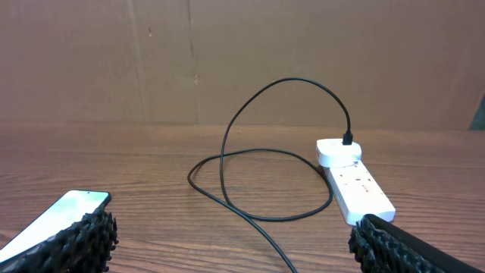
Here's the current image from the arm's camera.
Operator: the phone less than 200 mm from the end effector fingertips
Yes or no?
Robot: No
